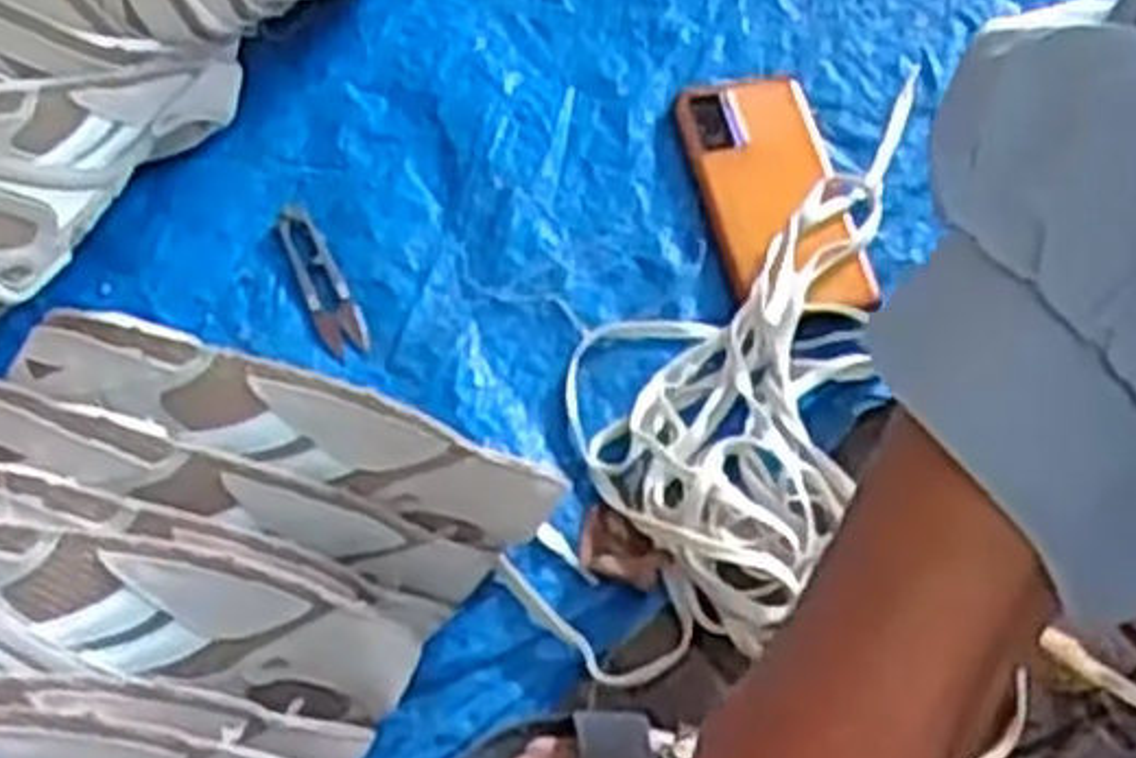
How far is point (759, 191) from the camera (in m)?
0.849
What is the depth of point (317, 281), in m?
0.823
